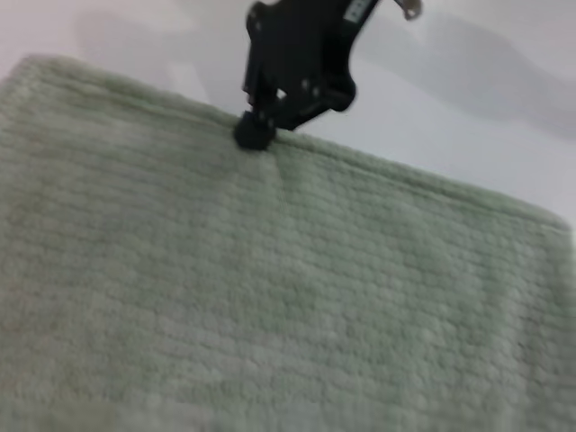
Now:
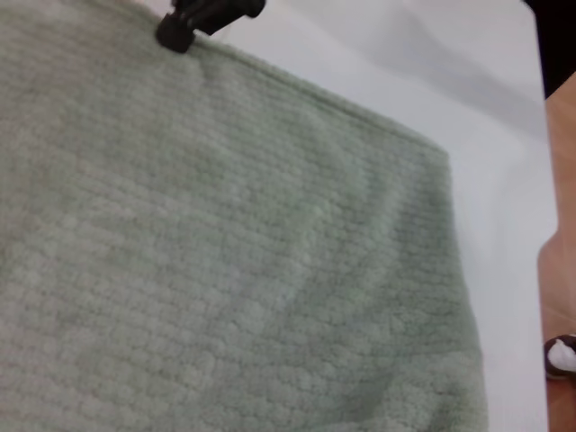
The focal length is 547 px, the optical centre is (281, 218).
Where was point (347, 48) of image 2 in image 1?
[435, 100]
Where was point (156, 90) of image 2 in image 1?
[231, 209]
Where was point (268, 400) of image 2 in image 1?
out of view
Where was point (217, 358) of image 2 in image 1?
out of view
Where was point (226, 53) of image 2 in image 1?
[303, 145]
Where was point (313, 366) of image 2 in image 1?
out of view
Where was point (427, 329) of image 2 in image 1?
out of view
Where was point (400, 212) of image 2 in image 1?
[523, 319]
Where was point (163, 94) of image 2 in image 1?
[239, 213]
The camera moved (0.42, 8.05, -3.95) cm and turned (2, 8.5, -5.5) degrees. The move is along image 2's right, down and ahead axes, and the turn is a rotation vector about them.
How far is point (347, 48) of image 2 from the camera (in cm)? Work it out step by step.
In image 1: (435, 100)
Lens distortion: small
Corrected for the turn = (435, 100) rotated by (-2, -8.5, 5.5) degrees = (359, 134)
Disparity in y = 134 - 48 = 86 px
Pixels from centre = 134 - 218 = -84 px
Depth = (focal length * move down - pixels from centre * move ahead) / disparity = (547 * 8.05 - (-84) * (-3.95)) / 86 = (4403.35 - 331.8) / 86 = 4071.55 / 86 = 47.3 cm
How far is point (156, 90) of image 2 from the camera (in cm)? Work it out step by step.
In image 1: (231, 209)
Lens distortion: small
Corrected for the turn = (231, 209) rotated by (-2, -8.5, 5.5) degrees = (148, 219)
Disparity in y = 219 - 90 = 129 px
Pixels from centre = 219 - 218 = 1 px
Depth = (focal length * move down - pixels from centre * move ahead) / disparity = (547 * 8.05 - 1 * (-3.95)) / 129 = (4403.35 - (-3.95)) / 129 = 4407.3 / 129 = 34.2 cm
